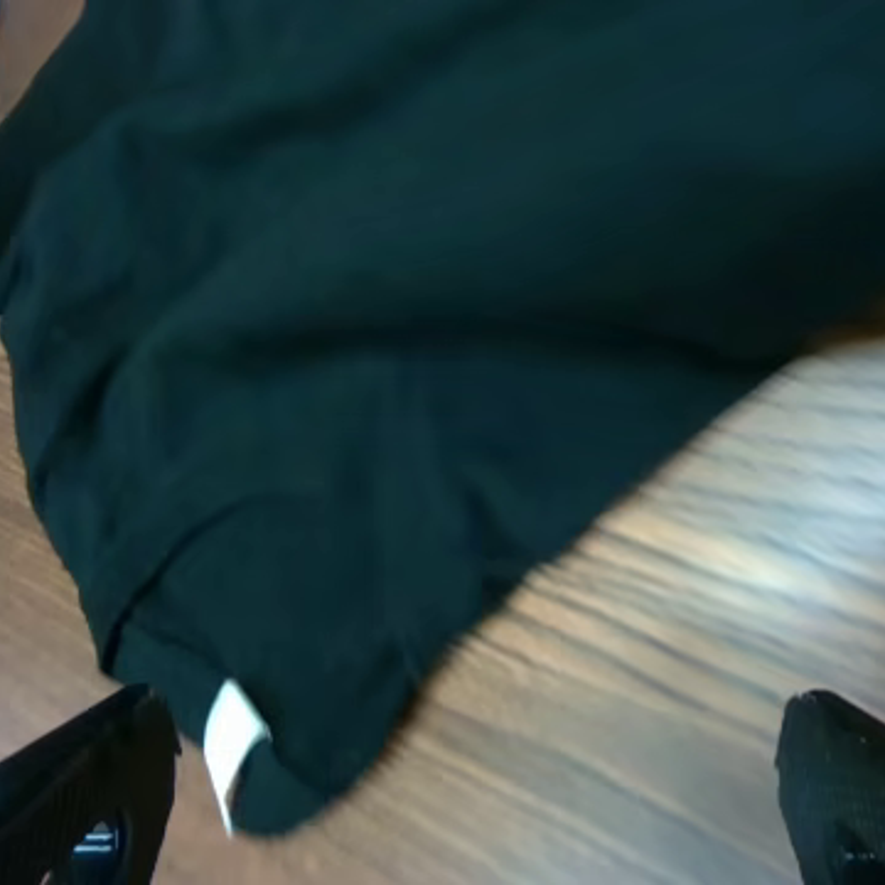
1. Drag the white tag near (232, 728) horizontally toward the nearest side edge of the frame. Which of its sides is at the front, right or left?
left
2. Dragging the white tag near (232, 728) to the left in the image: toward the centre or away from the centre?
away from the centre
